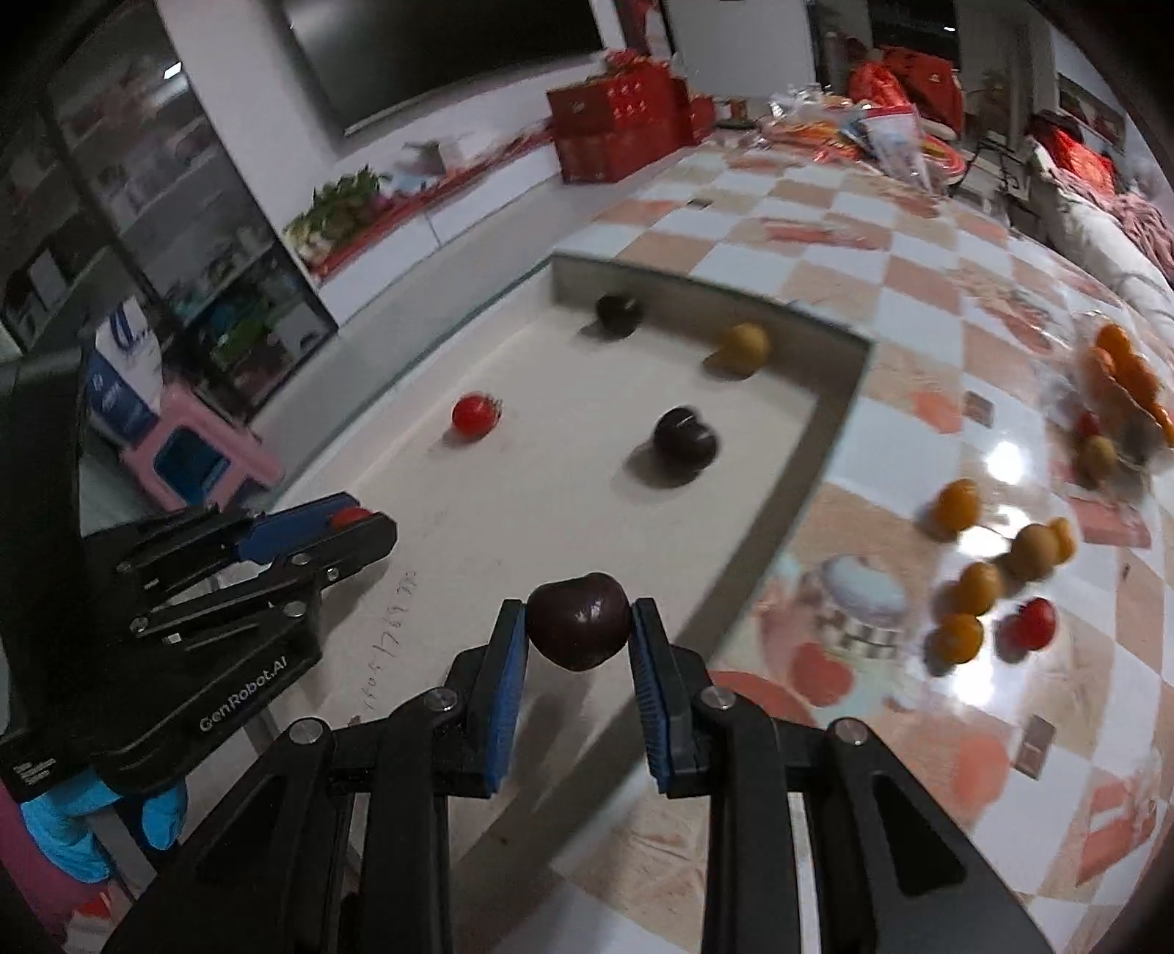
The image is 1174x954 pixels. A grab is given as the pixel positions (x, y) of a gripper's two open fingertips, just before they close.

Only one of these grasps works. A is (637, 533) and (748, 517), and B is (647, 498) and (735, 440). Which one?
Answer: B

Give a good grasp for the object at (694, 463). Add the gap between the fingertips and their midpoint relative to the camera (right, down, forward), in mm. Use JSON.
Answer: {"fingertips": [[630, 462], [741, 459]], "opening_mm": 48, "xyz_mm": [47, -18, 188]}

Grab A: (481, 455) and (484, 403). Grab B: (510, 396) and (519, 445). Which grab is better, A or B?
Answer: A

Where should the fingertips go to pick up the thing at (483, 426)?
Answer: [[477, 474], [489, 387]]

